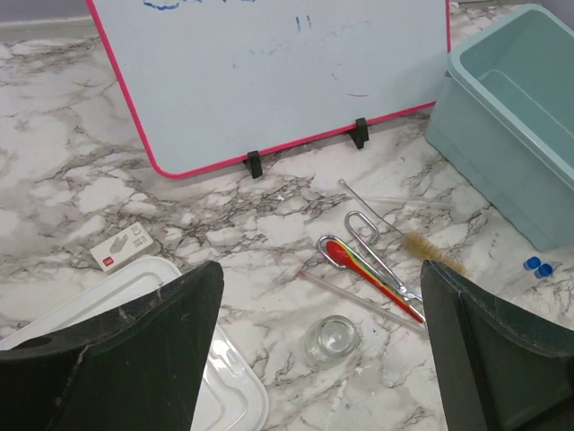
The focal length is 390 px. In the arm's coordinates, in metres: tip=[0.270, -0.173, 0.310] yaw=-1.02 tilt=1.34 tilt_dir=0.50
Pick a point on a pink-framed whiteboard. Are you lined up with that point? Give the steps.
Pink-framed whiteboard: at (256, 75)
Spot straight below the gripper: (273, 362)
Offset right in the image ≈ -0.048 m
Offset up in the image ≈ 0.298 m
Image right, in the arm's axes = (cos(yaw), sin(yaw)) = (cos(-1.02), sin(-1.02)) = (0.523, -0.852)
Image up, in the arm's axes = (-sin(yaw), cos(yaw)) = (0.852, 0.523)
Move = offset right × image right + offset up × image up = -0.048 × (0.523, -0.852) + 0.298 × (0.852, 0.523) = (0.229, 0.197) m
Target = tip + move = (0.270, -0.173) + (0.229, 0.197) = (0.499, 0.024) m
Distance to move = √(0.229² + 0.197²) = 0.302 m
Lined up (within 0.02 m)? 0.302 ≥ 0.02, so no
